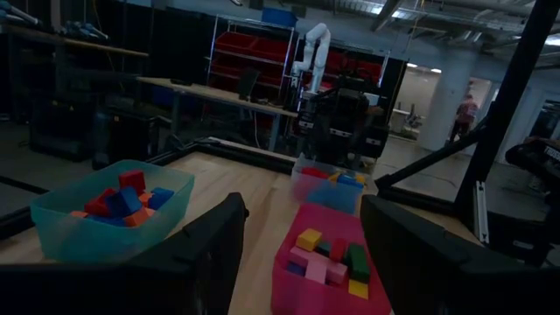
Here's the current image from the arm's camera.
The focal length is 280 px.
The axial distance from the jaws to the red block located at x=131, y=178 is 29.6 centimeters.
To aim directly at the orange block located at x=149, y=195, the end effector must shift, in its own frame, down.
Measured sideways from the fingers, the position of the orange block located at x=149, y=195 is 21.5 centimeters to the left.
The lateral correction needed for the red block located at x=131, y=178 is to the left.
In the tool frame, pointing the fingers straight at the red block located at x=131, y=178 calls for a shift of 24.0 centimeters to the left and 11.8 centimeters down.
